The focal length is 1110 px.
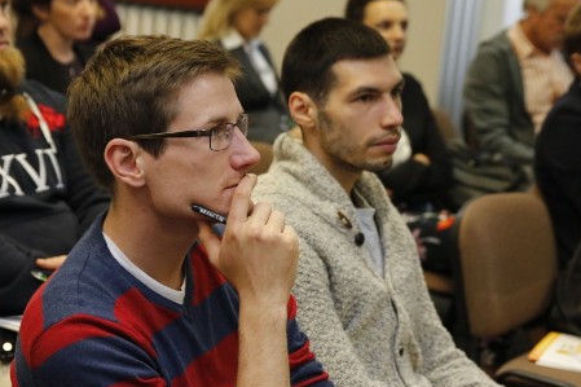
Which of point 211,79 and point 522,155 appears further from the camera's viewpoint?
point 522,155

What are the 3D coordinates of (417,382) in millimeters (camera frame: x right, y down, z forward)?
(256, 383, 2265)

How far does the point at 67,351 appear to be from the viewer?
1.36 metres

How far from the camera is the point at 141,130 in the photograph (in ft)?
5.12

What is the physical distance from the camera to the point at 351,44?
2439mm

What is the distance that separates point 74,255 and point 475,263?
167 centimetres

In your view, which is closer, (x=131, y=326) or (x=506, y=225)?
(x=131, y=326)

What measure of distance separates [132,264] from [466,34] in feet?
15.1

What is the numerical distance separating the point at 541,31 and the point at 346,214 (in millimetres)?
3373

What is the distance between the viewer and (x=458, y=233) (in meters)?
3.00

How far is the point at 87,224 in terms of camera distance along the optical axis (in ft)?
9.27

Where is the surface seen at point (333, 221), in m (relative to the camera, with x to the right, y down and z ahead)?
(0.08, 0.06, 2.20)

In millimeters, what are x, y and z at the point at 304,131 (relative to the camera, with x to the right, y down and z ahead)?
(30, -134, 2419)

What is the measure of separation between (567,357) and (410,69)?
285 centimetres

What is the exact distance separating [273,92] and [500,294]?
2084 mm

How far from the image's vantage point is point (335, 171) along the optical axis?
2363 millimetres

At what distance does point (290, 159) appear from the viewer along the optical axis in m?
2.31

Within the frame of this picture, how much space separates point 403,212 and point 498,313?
115 centimetres

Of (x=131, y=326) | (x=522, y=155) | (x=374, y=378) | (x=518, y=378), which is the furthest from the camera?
(x=522, y=155)

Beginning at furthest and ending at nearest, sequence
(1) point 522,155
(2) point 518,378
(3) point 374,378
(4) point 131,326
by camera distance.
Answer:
(1) point 522,155 > (2) point 518,378 > (3) point 374,378 > (4) point 131,326

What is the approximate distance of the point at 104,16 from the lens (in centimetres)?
530

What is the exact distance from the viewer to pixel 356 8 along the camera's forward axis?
4.55 metres
